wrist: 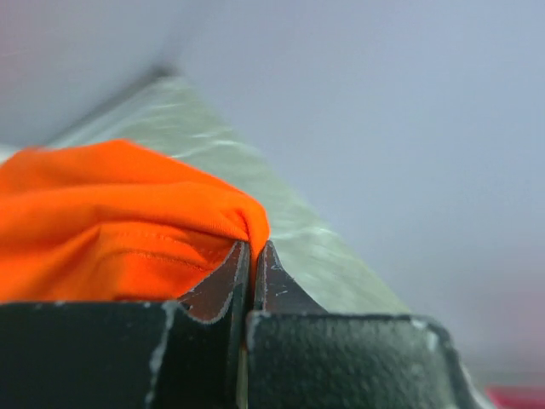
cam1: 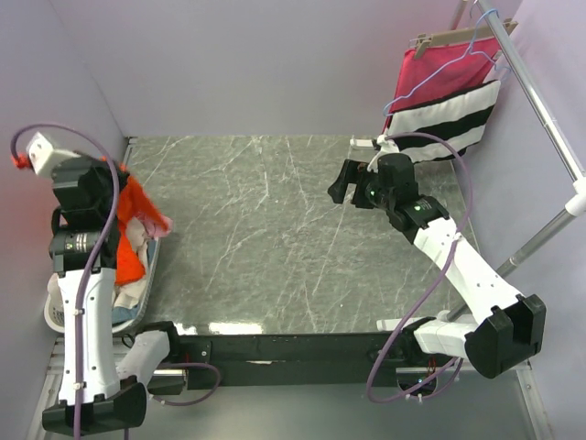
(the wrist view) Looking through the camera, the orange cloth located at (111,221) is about 16 cm away.
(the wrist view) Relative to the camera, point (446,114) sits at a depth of 51 cm.
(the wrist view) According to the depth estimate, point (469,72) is 46 cm from the camera.
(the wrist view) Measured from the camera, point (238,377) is 7 cm away.
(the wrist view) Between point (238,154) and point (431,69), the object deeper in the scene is point (238,154).
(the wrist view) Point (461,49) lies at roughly 45 cm from the camera.
